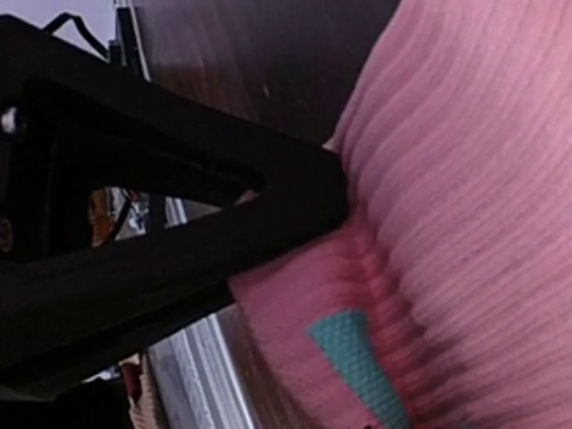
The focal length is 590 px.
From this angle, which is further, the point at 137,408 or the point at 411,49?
the point at 137,408

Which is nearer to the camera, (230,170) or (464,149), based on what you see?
(464,149)

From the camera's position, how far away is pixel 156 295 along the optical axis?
0.327 ft

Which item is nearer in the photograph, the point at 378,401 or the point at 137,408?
the point at 378,401

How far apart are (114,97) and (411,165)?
5.7 centimetres

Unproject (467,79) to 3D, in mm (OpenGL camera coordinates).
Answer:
(25, 18, -76)

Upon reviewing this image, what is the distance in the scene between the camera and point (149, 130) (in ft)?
0.36

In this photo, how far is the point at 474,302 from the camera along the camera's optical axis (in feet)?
0.27

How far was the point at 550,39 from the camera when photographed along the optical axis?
6.1 centimetres

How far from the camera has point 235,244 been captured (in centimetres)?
10.3

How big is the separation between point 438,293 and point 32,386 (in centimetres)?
8.6

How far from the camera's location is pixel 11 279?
90 mm

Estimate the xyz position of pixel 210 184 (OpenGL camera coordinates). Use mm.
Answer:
(-16, 6, -126)

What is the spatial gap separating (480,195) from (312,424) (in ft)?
0.38

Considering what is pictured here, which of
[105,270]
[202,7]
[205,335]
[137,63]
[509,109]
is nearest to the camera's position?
[509,109]

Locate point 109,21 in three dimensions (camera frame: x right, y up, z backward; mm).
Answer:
(-197, 202, -604)

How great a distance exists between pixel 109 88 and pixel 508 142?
0.07 meters

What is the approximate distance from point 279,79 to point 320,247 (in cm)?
6.0

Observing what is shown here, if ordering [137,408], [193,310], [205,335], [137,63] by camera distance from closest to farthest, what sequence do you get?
[193,310] < [205,335] < [137,63] < [137,408]

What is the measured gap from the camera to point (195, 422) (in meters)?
0.38

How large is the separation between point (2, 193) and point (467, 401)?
0.273 ft

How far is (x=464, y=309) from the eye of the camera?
83 millimetres

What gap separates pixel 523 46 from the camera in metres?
0.07
